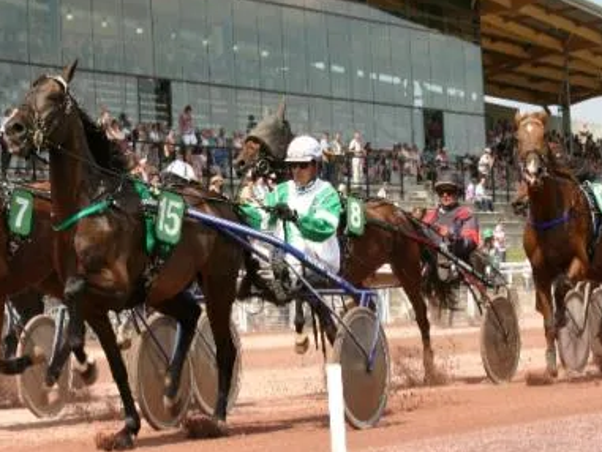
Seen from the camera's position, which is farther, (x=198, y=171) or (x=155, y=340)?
(x=198, y=171)

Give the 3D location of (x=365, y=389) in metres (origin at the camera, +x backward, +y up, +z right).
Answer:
(-10.57, -1.06, 0.42)

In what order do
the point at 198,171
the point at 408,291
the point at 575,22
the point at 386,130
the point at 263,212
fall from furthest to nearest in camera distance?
1. the point at 575,22
2. the point at 386,130
3. the point at 198,171
4. the point at 408,291
5. the point at 263,212

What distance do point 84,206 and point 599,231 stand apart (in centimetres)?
625

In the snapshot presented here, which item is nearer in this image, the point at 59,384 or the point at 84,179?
the point at 84,179

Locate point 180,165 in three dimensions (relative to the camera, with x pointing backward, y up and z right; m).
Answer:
(-13.43, 0.50, -0.99)

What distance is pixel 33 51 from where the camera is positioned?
2729cm

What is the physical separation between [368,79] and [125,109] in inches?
343

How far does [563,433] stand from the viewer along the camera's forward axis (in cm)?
955

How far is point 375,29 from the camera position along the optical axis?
1445 inches

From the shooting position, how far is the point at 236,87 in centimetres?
3157

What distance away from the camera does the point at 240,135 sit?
30793mm

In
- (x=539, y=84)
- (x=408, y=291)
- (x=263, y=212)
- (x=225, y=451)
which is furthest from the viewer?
(x=539, y=84)

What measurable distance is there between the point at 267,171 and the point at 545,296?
3425 mm

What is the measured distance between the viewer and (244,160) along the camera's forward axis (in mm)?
11975

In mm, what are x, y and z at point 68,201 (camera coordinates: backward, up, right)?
(-9600, 145, -1374)

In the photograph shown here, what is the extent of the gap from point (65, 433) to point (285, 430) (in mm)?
1498

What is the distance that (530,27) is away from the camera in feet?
145

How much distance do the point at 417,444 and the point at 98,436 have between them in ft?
6.23

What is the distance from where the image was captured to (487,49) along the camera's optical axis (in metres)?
47.3

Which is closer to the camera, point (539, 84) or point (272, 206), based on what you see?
point (272, 206)

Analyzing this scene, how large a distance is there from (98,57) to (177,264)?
18921 mm

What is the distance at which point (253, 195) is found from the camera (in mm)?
17307
